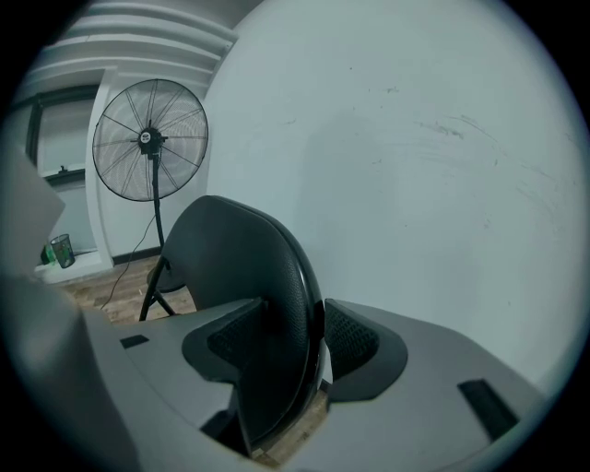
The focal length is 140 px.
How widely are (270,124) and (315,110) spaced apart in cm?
18.4

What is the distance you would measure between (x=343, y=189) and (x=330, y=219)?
0.258ft

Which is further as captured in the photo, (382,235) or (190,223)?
(382,235)

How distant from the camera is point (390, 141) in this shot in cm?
21.6

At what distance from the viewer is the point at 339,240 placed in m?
0.326

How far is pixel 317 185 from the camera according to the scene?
340mm

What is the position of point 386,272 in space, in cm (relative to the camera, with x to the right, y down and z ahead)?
(19.8, 8.1, 26.5)

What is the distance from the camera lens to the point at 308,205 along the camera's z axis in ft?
1.206

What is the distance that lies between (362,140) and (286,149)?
0.225m

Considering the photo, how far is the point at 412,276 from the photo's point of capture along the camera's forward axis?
230 millimetres

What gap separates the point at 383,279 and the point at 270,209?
0.389 meters

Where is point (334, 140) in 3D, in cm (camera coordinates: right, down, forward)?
(9.3, -22.6, 28.9)

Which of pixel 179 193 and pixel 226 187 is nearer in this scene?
pixel 226 187

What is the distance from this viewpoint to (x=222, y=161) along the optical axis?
669 mm

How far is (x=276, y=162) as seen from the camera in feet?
1.366

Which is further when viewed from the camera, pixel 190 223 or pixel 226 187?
pixel 226 187

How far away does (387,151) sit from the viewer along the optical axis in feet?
0.736
